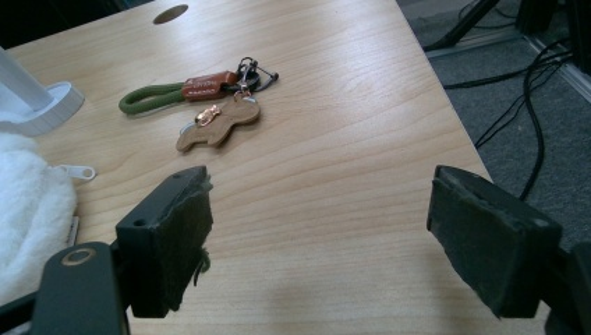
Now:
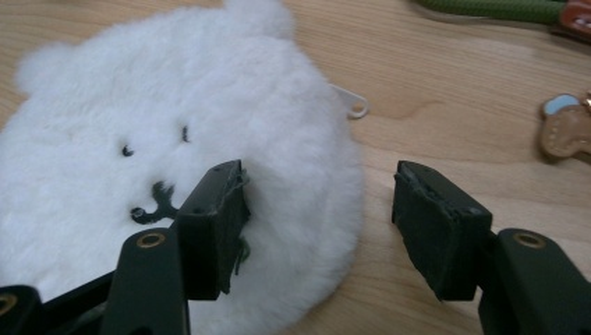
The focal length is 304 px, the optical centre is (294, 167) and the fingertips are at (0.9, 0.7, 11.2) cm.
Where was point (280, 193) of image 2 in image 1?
out of view
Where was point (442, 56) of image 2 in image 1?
[140, 132]
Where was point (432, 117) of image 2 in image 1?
[132, 161]
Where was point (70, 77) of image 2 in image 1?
out of view
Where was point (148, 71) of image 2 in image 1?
out of view
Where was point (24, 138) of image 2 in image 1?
out of view
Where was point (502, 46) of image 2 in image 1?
[170, 116]
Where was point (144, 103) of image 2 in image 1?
out of view
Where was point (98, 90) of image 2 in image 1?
out of view
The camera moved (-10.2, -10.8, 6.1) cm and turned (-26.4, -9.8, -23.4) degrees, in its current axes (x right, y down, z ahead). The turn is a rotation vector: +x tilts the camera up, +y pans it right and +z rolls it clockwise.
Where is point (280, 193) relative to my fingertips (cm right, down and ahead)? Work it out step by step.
Match in image 1: out of view, so can't triangulate
Depth by eye ≈ 9.3 cm
Right of the camera = (x − centre x) × depth / focal length = (280 − 294) × 9.3 / 304 = -0.4 cm
Down from the camera = (y − centre y) × depth / focal length = (193 − 167) × 9.3 / 304 = 0.8 cm
From the fingertips = (right, down, depth) − fingertips = (-0.4, 0.8, 9.3) − (0.9, 0.7, 11.2) = (-1.3, 0.1, -1.9) cm
Between the fingers? yes
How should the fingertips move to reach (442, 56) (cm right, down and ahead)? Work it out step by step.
Match in image 1: (140, 132)
Lens distortion: small
Corrected for the turn = (140, 132) rotated by (26.4, 9.8, 23.4) degrees = (235, -80)
Parallax in x = 235 − 442 = -207 px
Pixels from centre = 235 − 294 = -59 px
Depth = (focal length × move right − pixels from centre × move ahead) / parallax = (304 × (-10.2) − (-59) × 6.1) / (-207) = (-3100.8 − (-359.9)) / (-207) = -2740.9 / (-207) = 13.2 cm
Right of the camera = (x − centre x) × depth / focal length = (442 − 294) × 13.2 / 304 = 6.4 cm
Down from the camera = (y − centre y) × depth / focal length = (56 − 167) × 13.2 / 304 = -4.8 cm
From the fingertips = (right, down, depth) − fingertips = (6.4, -4.8, 13.2) − (0.9, 0.7, 11.2) = (5.5, -5.5, 2.0) cm
Between the fingers? no
